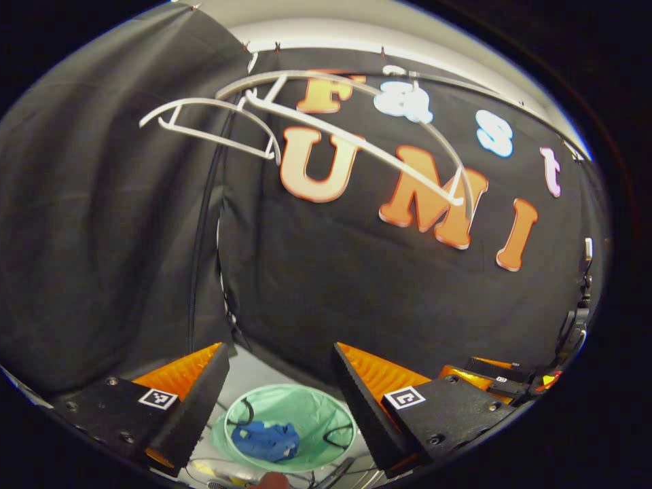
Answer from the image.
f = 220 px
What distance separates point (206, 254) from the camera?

0.853 metres

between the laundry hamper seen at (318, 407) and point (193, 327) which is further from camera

The laundry hamper seen at (318, 407)

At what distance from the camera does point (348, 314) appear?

0.810 metres

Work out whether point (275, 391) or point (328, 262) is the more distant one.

Point (328, 262)

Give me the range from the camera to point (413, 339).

0.734 metres

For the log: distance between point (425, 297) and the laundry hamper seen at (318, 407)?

0.571 metres

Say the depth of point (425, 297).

0.714 metres

